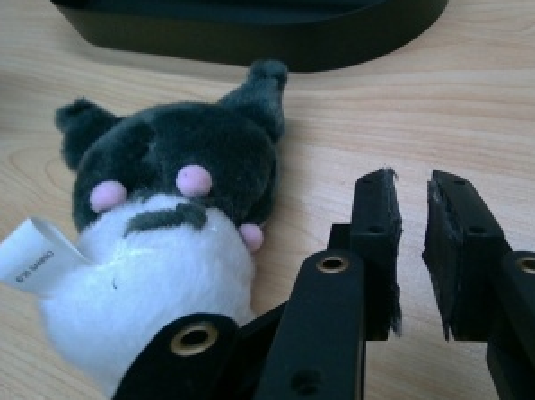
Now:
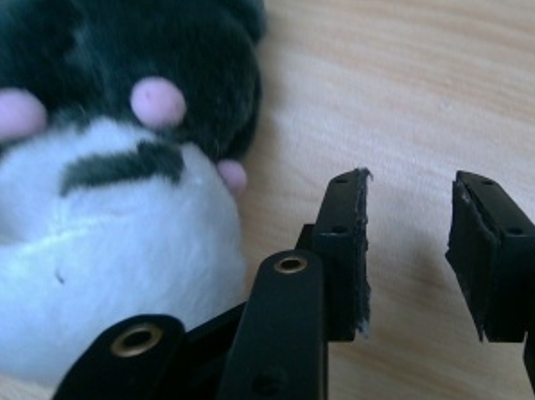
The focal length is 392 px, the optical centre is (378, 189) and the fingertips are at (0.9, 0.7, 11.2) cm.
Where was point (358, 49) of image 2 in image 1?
[361, 137]
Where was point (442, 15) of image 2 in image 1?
[429, 102]
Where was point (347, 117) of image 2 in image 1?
[351, 189]
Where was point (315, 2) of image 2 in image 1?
[329, 109]
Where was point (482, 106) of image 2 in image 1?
[464, 167]
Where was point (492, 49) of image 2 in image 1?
[473, 121]
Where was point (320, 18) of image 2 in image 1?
[332, 119]
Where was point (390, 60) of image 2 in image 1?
[386, 141]
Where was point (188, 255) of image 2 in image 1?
[198, 275]
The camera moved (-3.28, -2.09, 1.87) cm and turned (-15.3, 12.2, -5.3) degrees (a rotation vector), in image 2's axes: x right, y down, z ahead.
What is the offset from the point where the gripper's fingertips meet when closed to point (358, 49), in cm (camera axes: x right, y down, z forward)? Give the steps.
Same point in image 1: (361, 137)
Lens distortion: small
With the camera's turn undone = (361, 137) rotated by (15.3, -12.2, 5.3) degrees = (281, 14)
Disparity in x = 281 - 358 = -77 px
Pixels from centre = 281 - 378 = -97 px
Depth = (focal length · move right - pixels from centre · move ahead) / disparity = (392 · (-3.28) - (-97) · 1.87) / (-77) = (-1285.76 - (-181.39)) / (-77) = -1104.37 / (-77) = 14.3 cm
Right of the camera = (x - centre x) · depth / focal length = (358 - 378) · 14.3 / 392 = -0.7 cm
Down from the camera = (y - centre y) · depth / focal length = (49 - 189) · 14.3 / 392 = -5.1 cm
Offset = (right, down, depth) - fingertips = (-0.7, -5.1, 14.3) - (0.9, 0.7, 11.2) = (-1.6, -5.8, 3.1) cm
Is that point where the fingertips would close? no
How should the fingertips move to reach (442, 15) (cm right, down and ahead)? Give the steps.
Same point in image 1: (429, 102)
Lens distortion: small
With the camera's turn undone = (429, 102) rotated by (15.3, -12.2, 5.3) degrees = (359, -15)
Disparity in x = 359 - 442 = -83 px
Pixels from centre = 359 - 378 = -19 px
Depth = (focal length · move right - pixels from centre · move ahead) / disparity = (392 · (-3.28) - (-19) · 1.87) / (-83) = (-1285.76 - (-35.53)) / (-83) = -1250.23 / (-83) = 15.1 cm
Right of the camera = (x - centre x) · depth / focal length = (442 - 378) · 15.1 / 392 = 2.5 cm
Down from the camera = (y - centre y) · depth / focal length = (15 - 189) · 15.1 / 392 = -6.7 cm
Offset = (right, down, depth) - fingertips = (2.5, -6.7, 15.1) - (0.9, 0.7, 11.2) = (1.6, -7.4, 3.9) cm
Is that point where the fingertips would close? no
